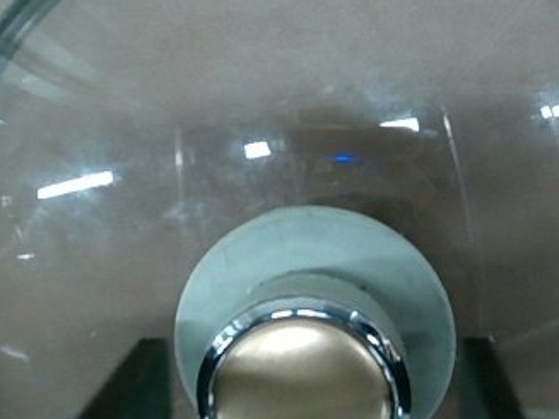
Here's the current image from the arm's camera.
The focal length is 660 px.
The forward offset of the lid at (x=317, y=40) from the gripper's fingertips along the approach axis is 0.033 meters.
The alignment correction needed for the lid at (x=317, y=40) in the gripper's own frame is 0.001 meters left and 0.081 meters up.
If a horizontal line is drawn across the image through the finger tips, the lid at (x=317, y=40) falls above it.
